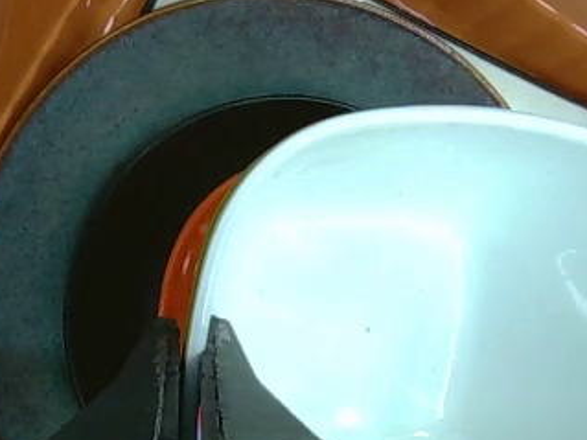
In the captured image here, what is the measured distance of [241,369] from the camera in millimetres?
114

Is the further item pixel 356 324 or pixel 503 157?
pixel 356 324

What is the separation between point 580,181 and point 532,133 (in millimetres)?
17

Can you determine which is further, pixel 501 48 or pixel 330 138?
pixel 501 48

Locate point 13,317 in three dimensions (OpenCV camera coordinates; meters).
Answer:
(-0.090, 0.032, 0.222)

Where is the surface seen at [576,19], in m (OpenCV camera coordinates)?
(0.097, -0.069, 0.268)

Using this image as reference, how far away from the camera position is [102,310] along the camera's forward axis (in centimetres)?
23.3

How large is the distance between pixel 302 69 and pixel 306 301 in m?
0.11

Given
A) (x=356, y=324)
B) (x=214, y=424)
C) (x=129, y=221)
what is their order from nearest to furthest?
(x=214, y=424), (x=356, y=324), (x=129, y=221)

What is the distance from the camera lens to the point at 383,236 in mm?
162

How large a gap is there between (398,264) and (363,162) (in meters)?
0.03

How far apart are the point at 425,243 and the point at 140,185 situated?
110mm

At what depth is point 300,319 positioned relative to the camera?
0.531 ft

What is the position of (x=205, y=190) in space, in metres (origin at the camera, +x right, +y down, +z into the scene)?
(-0.030, -0.010, 0.244)

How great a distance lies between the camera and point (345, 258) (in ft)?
0.53

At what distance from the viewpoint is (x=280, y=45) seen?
9.73 inches

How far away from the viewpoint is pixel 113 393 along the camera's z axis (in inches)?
3.95

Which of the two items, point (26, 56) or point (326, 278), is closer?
point (326, 278)

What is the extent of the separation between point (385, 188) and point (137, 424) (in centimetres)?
8.1

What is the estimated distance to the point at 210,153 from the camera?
244 mm

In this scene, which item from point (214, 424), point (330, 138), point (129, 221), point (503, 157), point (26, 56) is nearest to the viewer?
point (214, 424)

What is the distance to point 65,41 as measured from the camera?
228mm

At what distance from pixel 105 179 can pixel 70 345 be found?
5.6 cm
